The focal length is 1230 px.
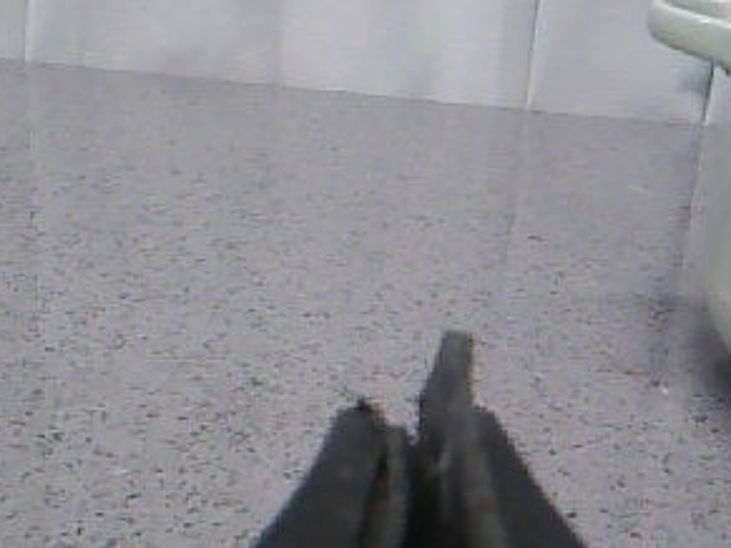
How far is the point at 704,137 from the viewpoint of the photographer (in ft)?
2.41

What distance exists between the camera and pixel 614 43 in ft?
2.50

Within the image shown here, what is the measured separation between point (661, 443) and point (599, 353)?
63 mm

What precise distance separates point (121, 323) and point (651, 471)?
0.18 metres

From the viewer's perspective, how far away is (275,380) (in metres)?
0.39

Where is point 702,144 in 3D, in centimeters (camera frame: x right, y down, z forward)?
(20.0, -7.7, 72.1)

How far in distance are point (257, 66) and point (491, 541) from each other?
0.72m

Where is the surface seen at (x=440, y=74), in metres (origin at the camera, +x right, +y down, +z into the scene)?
(0.048, -0.128, 0.781)

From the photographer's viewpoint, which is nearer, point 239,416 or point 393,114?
point 239,416

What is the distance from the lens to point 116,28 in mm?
775

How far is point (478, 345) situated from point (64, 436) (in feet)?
0.47

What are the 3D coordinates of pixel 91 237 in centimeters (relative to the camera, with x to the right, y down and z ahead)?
(-10.8, -1.5, 49.5)

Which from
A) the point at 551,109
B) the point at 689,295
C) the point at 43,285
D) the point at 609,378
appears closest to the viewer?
the point at 609,378

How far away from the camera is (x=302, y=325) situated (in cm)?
42.6

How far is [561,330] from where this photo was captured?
17.17 inches

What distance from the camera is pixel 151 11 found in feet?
2.53

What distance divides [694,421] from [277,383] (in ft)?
0.42

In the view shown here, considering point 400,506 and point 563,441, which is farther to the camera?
point 563,441

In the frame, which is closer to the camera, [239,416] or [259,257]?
[239,416]

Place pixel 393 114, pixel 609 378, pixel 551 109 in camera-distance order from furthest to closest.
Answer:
pixel 551 109
pixel 393 114
pixel 609 378

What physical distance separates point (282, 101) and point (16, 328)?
36.6 cm

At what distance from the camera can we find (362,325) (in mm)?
429

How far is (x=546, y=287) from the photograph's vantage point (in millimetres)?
476
